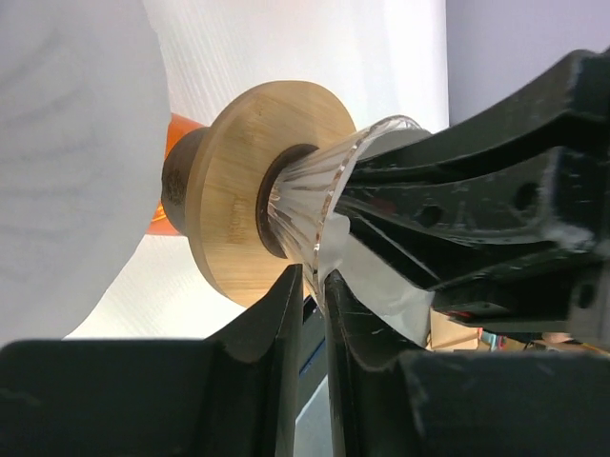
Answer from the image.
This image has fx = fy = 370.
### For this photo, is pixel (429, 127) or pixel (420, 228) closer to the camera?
Pixel (420, 228) is closer to the camera.

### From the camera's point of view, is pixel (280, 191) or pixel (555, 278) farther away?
Pixel (280, 191) is further.

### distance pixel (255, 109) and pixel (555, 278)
Just about 12.8 centimetres.

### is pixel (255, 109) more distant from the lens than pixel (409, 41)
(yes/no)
No.

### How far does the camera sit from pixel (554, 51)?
The depth is 60.8 centimetres.

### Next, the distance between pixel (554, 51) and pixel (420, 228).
The distance is about 67.7 centimetres.

